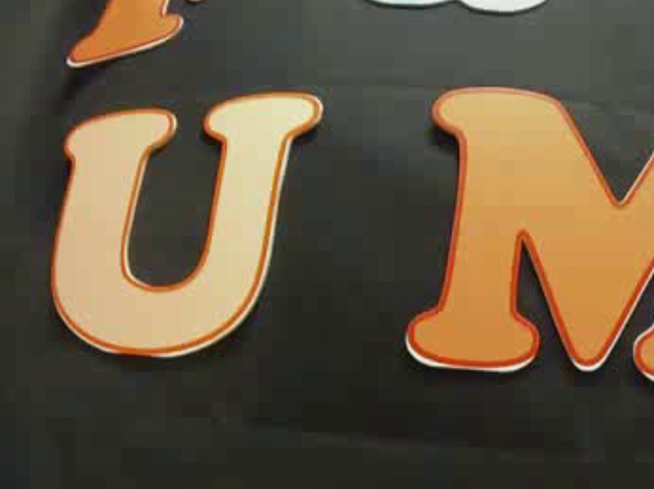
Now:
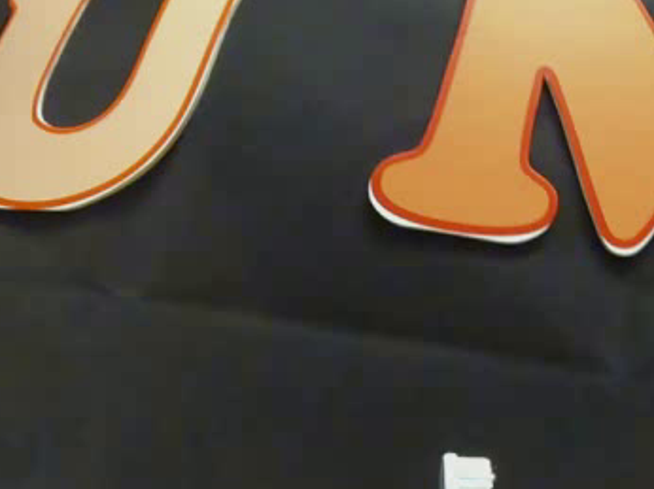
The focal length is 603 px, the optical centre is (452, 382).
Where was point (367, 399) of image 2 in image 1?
[412, 488]
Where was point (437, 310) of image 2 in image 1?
[456, 423]
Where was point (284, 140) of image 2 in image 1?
[328, 300]
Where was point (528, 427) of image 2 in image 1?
out of view
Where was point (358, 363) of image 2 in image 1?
[403, 464]
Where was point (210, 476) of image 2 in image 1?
out of view
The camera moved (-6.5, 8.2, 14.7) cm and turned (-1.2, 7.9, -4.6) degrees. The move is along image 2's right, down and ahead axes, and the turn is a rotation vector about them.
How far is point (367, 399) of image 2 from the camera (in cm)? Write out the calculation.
In image 1: (412, 488)
Lens distortion: too large to triangulate
Estimated depth ≈ 39.7 cm
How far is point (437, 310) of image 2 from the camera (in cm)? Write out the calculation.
In image 1: (456, 423)
Lens distortion: too large to triangulate
Estimated depth ≈ 39.3 cm
